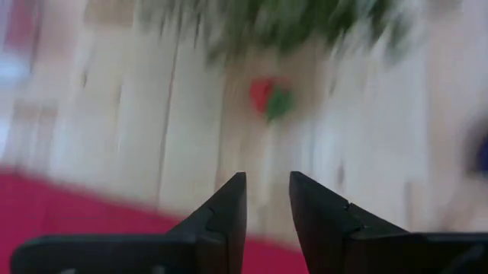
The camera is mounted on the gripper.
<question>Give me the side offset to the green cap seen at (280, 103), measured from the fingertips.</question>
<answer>1.9 cm to the right, roughly.</answer>
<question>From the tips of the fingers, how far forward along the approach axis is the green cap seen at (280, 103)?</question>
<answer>I'd say 11.1 cm.</answer>
